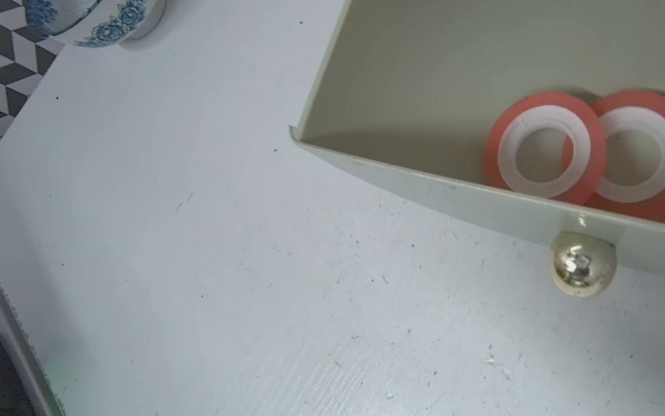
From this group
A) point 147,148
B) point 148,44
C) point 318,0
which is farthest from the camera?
point 148,44

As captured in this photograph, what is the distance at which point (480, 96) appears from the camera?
20.7 cm

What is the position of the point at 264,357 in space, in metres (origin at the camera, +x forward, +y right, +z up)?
(0.277, -0.034, -0.078)

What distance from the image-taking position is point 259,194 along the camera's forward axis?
0.310 m

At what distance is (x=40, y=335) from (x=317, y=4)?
0.304 metres

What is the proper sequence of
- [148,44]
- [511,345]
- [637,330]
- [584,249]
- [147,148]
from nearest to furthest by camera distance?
1. [584,249]
2. [637,330]
3. [511,345]
4. [147,148]
5. [148,44]

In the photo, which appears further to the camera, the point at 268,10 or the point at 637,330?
the point at 268,10

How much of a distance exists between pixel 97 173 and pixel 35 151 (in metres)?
0.101

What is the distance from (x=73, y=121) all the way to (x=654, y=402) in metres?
0.476

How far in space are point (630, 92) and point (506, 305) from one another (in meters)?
0.105

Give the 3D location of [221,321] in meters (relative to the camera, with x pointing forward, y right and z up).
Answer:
(0.301, -0.062, -0.063)

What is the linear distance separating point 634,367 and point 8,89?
0.621 meters

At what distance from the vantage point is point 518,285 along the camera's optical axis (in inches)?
8.22

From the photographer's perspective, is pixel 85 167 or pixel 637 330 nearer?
pixel 637 330

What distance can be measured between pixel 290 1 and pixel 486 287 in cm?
24.0

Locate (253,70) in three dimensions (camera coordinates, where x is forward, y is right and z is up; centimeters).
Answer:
(34.4, -5.1, 9.2)

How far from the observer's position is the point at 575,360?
189 mm

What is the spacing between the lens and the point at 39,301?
40.7cm

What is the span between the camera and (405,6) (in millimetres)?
185

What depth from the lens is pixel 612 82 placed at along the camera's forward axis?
186 millimetres

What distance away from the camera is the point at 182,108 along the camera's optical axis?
37.8 centimetres

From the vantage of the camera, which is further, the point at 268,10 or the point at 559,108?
the point at 268,10

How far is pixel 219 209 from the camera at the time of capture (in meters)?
0.327
